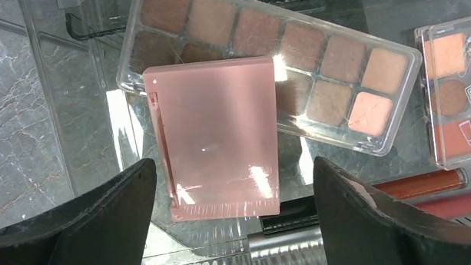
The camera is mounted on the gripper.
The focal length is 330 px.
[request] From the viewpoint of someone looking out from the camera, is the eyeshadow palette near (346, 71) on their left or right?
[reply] right
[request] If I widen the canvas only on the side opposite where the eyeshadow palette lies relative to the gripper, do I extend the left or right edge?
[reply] left
